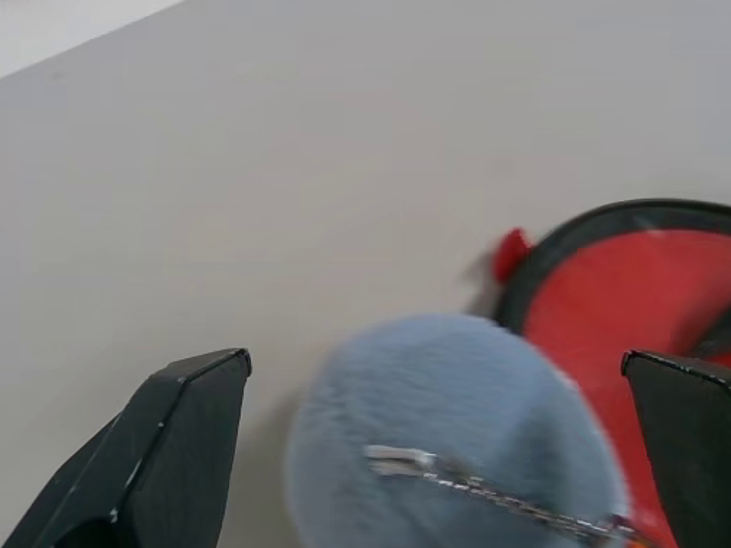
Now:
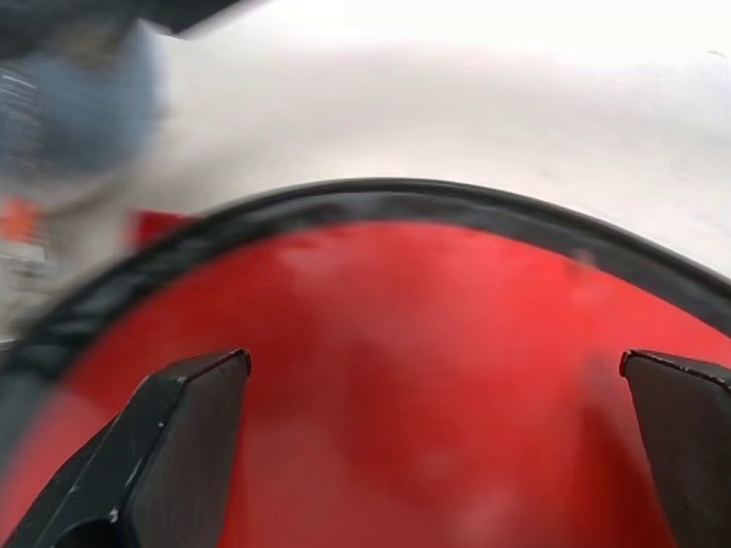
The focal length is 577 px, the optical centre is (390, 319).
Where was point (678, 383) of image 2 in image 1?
on the gripper
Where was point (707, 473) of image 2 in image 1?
on the gripper
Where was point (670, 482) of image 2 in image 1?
on the gripper
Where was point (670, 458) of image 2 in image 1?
on the gripper
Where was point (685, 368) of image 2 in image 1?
on the gripper
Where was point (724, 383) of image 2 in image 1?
on the gripper
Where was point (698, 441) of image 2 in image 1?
on the gripper
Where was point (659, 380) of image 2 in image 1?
on the gripper
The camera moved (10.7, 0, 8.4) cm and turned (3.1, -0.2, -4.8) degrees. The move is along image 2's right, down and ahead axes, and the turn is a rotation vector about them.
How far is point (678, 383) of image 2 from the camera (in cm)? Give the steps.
Same point in image 1: it moves with the camera, so can't triangulate
Estimated depth: about 8.8 cm
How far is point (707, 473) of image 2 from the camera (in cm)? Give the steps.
Same point in image 1: it moves with the camera, so can't triangulate
Estimated depth: about 7.8 cm
